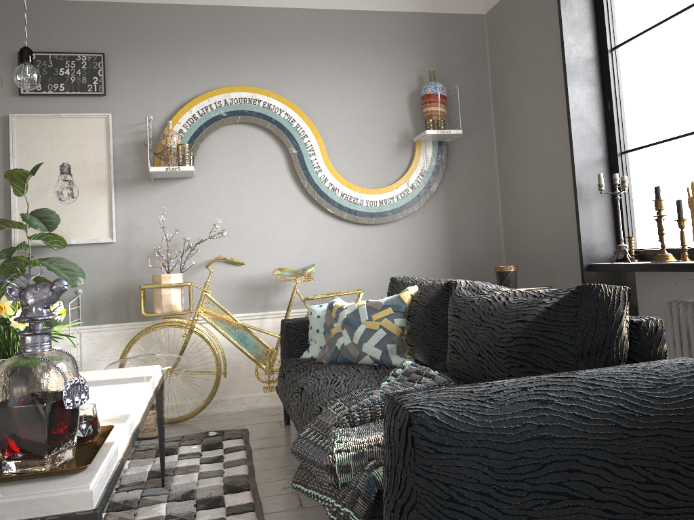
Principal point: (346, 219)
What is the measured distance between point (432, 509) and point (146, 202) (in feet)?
9.81

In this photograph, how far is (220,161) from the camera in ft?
12.7

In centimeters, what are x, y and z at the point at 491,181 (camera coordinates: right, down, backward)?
(103, -27, -428)

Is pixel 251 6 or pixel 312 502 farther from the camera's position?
pixel 251 6

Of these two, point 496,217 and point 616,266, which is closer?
point 616,266

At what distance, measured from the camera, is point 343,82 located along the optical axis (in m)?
4.10

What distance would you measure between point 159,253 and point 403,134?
1.81 m

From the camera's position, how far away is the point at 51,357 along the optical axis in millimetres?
1219

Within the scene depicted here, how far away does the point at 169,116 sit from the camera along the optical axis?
12.6 feet

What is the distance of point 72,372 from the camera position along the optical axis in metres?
1.24

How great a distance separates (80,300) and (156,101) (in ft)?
4.34

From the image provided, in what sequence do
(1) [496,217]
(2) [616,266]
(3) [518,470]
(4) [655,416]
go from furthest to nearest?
(1) [496,217], (2) [616,266], (4) [655,416], (3) [518,470]

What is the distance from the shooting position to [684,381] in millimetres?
1415

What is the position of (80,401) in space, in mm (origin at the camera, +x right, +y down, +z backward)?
(-558, 383, -1254)

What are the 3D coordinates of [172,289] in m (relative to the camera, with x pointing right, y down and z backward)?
(-1.02, 0.41, -3.50)

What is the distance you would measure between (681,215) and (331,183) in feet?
6.74

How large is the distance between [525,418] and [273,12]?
11.2ft

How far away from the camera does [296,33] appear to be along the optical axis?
4054 mm

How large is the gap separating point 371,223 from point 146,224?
1439 millimetres

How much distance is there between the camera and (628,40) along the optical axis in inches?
127

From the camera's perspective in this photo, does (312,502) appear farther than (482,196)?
No

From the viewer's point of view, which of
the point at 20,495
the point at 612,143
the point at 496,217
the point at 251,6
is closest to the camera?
the point at 20,495

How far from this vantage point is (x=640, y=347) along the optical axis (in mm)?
1667
